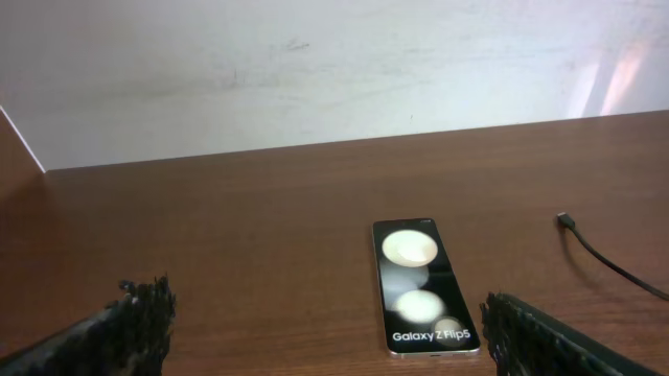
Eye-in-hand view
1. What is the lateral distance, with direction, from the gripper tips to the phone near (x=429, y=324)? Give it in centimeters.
Just about 7.7 centimeters to the right.
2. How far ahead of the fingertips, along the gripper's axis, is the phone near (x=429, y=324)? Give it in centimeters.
12.7 centimeters more.
